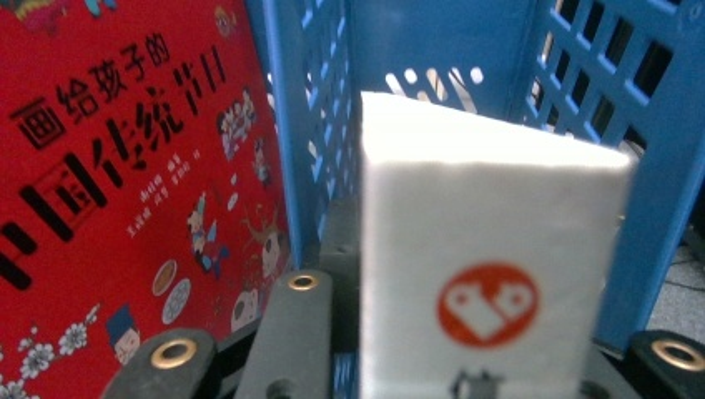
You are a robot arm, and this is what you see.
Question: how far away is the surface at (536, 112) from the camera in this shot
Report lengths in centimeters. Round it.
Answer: Approximately 16 centimeters.

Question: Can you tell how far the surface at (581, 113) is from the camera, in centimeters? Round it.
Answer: I'd say 11 centimeters.

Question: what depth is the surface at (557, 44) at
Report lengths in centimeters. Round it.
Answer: That's 14 centimeters.

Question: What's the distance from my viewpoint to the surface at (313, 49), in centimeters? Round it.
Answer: Looks like 10 centimeters.

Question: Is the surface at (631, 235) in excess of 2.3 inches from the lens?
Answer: yes

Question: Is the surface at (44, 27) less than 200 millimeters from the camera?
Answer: yes

